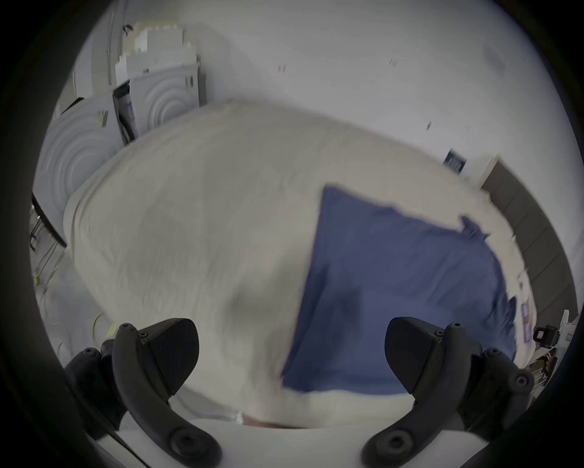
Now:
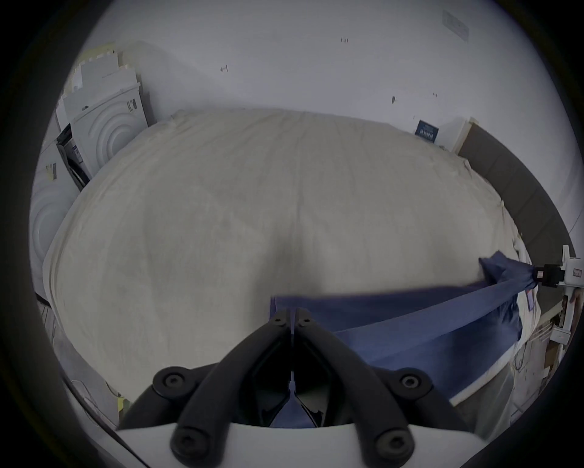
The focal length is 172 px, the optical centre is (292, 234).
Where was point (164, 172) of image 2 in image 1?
[222, 142]
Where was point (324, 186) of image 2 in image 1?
[362, 182]
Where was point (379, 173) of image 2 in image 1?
[407, 184]
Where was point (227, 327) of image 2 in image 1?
[274, 263]
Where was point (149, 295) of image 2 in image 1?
[199, 228]
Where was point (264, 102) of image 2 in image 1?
[312, 107]
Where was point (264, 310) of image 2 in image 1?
[308, 256]
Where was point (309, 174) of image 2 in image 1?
[351, 171]
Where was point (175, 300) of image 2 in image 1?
[226, 236]
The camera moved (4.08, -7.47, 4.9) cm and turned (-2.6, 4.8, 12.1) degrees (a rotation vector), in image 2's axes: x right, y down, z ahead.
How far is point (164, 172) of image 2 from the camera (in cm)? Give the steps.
Match in image 1: (222, 142)
Lens distortion: too large to triangulate
Depth by eye ≈ 34.9 cm
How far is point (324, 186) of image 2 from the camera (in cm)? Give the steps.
Match in image 1: (362, 182)
Lens distortion: too large to triangulate
Depth by eye ≈ 33.5 cm
